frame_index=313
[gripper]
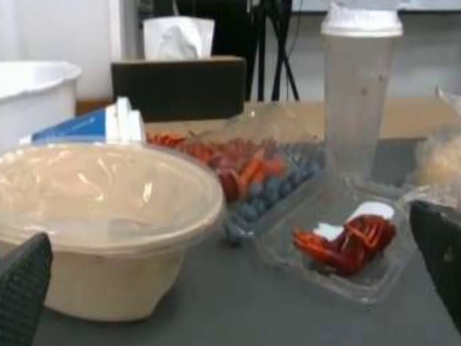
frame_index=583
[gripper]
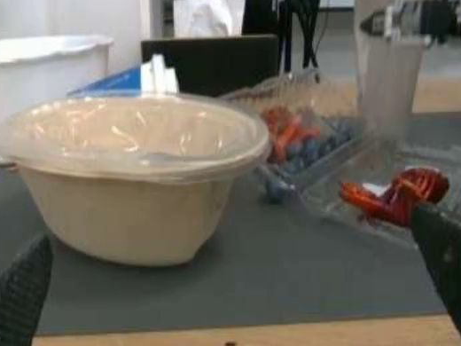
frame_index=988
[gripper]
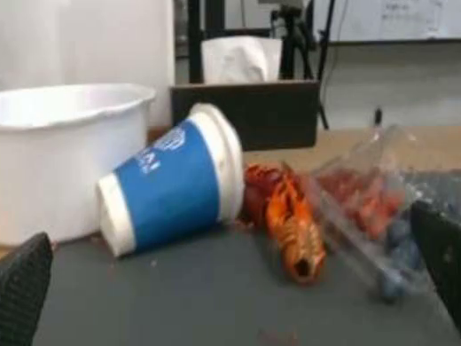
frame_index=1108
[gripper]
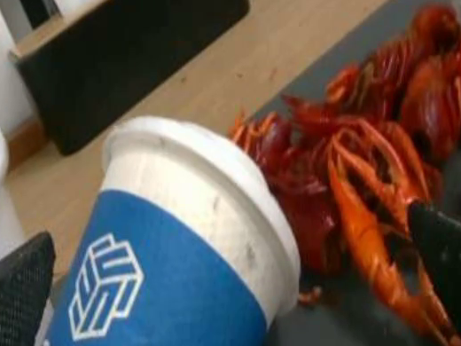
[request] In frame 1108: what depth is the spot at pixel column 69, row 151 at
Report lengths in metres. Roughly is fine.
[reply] 0.39 meters
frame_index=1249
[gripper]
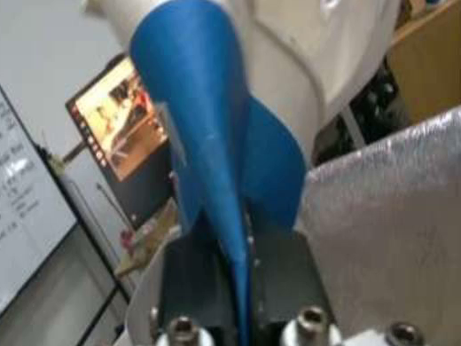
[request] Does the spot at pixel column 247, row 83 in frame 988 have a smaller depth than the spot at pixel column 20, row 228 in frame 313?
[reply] no
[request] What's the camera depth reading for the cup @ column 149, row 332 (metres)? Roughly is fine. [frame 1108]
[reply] 0.13 meters
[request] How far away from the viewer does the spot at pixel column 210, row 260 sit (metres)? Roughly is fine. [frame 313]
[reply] 0.38 meters
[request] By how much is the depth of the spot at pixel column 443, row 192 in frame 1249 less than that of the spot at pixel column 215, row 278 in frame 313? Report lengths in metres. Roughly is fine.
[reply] 0.10 meters
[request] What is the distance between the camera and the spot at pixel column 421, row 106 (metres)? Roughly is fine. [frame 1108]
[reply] 0.22 meters
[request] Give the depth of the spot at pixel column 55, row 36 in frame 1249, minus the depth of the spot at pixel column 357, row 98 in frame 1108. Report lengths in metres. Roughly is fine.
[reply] 3.03 meters
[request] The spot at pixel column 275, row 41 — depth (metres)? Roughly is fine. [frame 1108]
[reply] 0.40 meters
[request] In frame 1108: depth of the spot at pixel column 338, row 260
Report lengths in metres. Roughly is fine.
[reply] 0.20 meters
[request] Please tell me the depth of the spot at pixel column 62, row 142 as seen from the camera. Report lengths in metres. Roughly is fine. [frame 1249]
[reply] 3.06 meters
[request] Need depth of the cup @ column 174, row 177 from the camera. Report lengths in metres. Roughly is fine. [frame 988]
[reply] 0.37 meters
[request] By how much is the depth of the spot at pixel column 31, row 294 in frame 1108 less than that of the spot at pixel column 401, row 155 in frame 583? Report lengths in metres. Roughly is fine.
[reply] 0.38 meters
